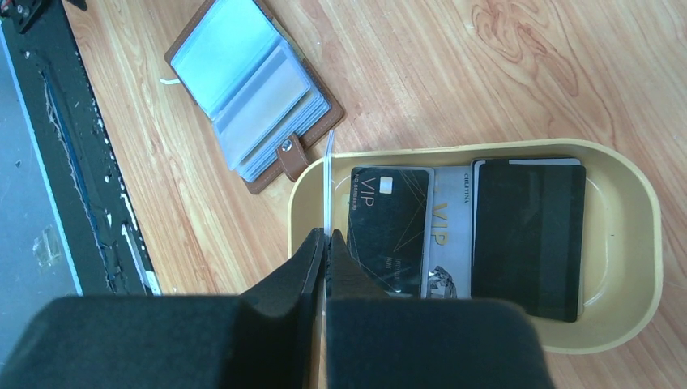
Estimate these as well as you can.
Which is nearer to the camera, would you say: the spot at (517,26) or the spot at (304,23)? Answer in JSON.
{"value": "spot at (517,26)"}
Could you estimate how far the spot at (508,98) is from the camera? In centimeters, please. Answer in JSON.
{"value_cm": 21.2}
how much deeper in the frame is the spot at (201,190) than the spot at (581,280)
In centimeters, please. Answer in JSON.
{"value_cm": 13.4}
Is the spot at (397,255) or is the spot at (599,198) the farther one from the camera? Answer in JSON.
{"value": "spot at (397,255)"}
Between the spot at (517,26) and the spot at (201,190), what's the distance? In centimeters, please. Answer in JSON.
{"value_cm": 27.9}
